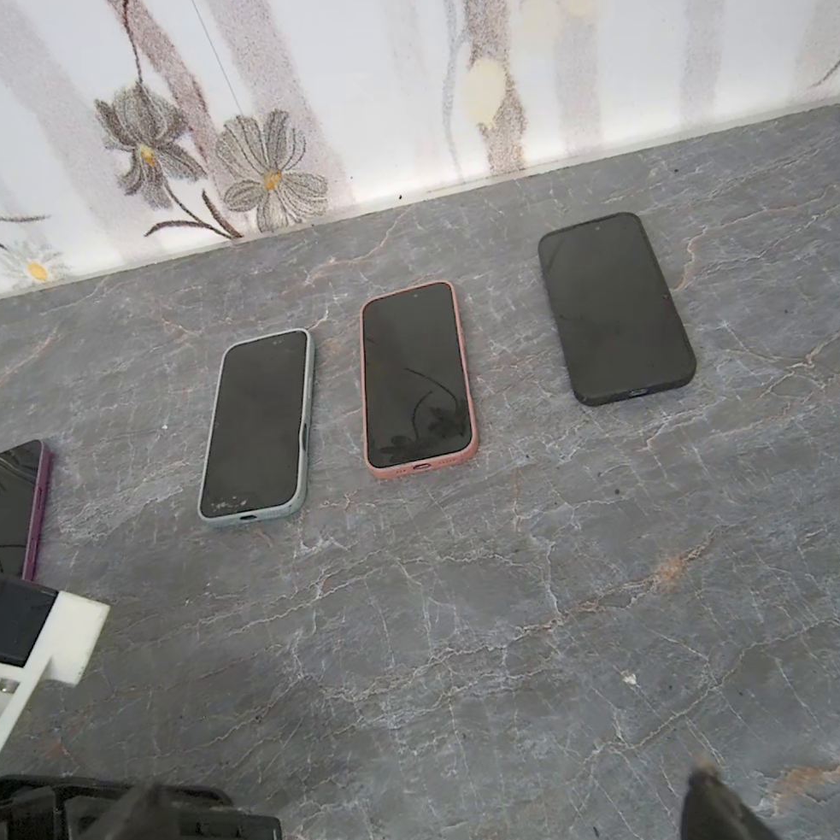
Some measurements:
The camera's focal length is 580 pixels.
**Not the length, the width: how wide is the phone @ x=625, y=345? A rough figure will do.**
0.07 m or so.

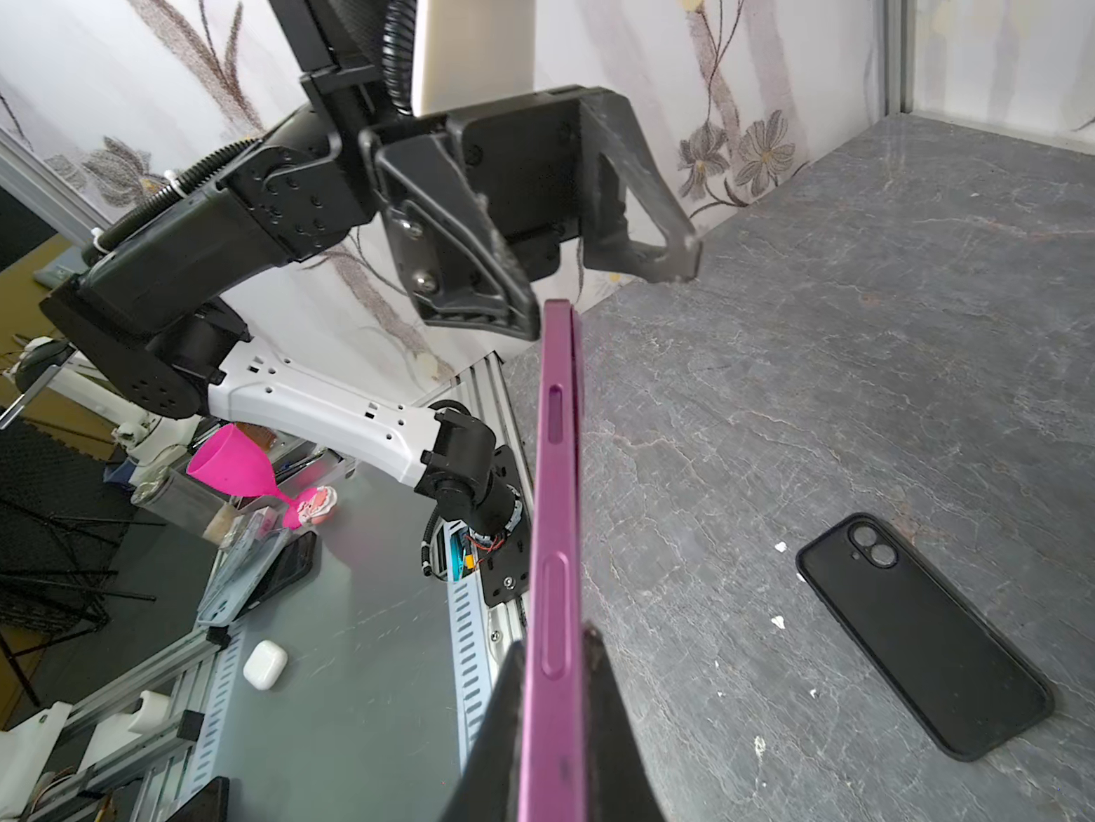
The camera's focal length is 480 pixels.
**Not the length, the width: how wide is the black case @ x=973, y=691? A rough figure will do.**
0.08 m or so.

